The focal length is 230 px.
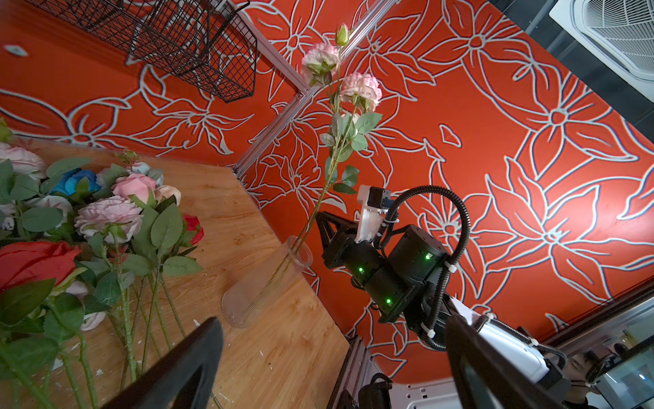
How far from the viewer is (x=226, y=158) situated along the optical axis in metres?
0.844

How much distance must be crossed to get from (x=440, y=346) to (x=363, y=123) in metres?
0.347

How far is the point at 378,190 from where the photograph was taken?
0.370 meters

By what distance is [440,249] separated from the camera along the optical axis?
1.050 ft

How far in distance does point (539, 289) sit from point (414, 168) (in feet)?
1.504

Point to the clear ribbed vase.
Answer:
(261, 283)

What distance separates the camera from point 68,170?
0.361 meters

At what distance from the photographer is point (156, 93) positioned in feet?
1.687

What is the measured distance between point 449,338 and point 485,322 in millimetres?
361

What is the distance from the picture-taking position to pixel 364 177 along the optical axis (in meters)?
0.779

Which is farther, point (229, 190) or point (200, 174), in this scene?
point (229, 190)

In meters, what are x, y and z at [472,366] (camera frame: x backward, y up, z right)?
(-0.077, -0.053, 0.047)

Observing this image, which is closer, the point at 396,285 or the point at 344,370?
the point at 396,285

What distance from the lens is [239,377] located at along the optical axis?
1.361ft

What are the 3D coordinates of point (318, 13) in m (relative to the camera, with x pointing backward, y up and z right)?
(-0.626, 0.469, -0.037)

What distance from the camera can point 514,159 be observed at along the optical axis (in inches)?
25.28

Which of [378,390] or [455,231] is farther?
[455,231]

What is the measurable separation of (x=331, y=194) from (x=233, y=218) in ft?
1.082
